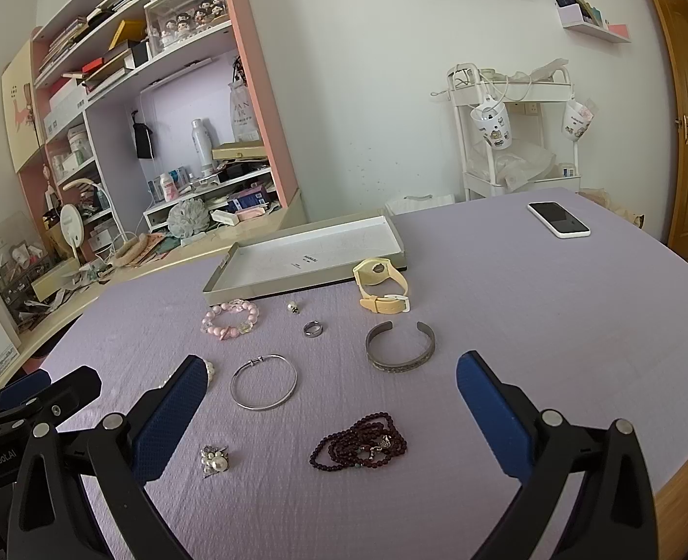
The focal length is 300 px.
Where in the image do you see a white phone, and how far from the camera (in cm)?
(559, 219), 41.3 cm

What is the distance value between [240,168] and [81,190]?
70.8 centimetres

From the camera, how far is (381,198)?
1061mm

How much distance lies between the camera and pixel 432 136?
0.937 m

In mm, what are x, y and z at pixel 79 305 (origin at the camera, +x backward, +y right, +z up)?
(-607, -754, -82)

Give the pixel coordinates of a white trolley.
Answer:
(514, 138)

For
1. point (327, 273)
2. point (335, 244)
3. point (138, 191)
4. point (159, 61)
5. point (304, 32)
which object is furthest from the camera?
point (138, 191)

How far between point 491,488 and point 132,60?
119.1 cm

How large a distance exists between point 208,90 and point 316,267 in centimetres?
84.5

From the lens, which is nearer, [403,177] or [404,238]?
[404,238]

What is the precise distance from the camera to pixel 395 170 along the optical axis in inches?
39.60

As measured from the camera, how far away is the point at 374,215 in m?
0.548

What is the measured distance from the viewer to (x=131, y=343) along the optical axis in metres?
0.376

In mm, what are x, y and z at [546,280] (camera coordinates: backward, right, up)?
(-309, 249, -3)

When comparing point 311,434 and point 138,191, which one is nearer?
point 311,434

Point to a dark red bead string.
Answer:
[359,447]

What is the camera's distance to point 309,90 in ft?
2.806

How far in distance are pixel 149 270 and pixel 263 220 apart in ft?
1.111

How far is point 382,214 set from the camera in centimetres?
54.4

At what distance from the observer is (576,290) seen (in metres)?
0.279
